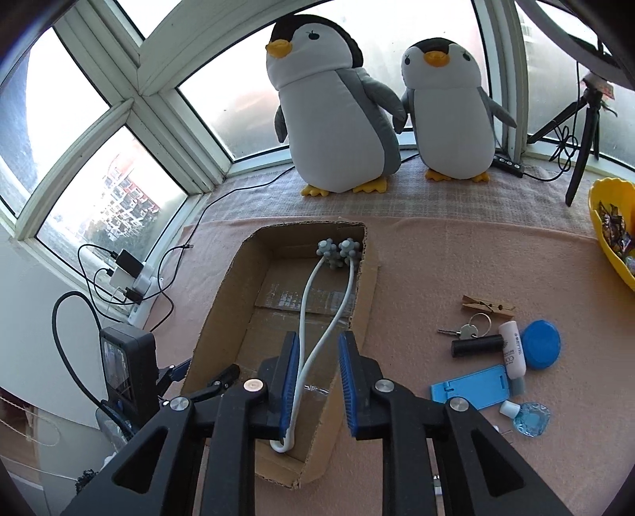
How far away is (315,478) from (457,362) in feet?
0.557

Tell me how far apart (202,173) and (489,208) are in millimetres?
657

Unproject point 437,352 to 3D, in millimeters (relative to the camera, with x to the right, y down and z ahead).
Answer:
(115, 75, 212)

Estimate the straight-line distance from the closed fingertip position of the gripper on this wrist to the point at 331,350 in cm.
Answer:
13.1

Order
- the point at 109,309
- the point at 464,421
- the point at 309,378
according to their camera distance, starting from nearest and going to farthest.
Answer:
the point at 464,421
the point at 309,378
the point at 109,309

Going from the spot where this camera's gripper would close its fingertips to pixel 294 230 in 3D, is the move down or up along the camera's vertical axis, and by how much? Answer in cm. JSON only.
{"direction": "up", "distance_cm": 9.3}

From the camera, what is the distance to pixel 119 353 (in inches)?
5.78

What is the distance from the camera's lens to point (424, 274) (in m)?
0.259

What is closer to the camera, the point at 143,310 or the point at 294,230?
the point at 294,230

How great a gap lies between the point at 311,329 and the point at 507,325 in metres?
0.209

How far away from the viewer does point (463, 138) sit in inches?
9.63

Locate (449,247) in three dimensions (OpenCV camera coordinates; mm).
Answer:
(155, -34, 262)

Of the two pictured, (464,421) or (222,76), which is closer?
(464,421)

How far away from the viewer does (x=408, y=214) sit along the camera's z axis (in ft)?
1.029

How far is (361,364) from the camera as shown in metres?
0.092

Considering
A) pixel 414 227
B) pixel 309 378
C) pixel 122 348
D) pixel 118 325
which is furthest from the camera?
pixel 414 227

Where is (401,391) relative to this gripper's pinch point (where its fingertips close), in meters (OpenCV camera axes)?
(0.027, 0.002, -0.056)

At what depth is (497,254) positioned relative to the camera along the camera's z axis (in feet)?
0.757

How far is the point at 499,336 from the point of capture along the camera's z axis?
179mm

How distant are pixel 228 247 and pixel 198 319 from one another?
0.144 m

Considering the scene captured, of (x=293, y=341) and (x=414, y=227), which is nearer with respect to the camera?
(x=293, y=341)

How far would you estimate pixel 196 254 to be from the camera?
0.471 metres

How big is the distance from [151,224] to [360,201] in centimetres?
52.7

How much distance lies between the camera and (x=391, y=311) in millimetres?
254

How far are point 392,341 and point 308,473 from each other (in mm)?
151

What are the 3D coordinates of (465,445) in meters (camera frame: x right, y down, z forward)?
(0.040, 0.047, 0.047)

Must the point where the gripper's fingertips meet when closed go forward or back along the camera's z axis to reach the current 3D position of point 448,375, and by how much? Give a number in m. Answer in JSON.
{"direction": "forward", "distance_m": 0.067}
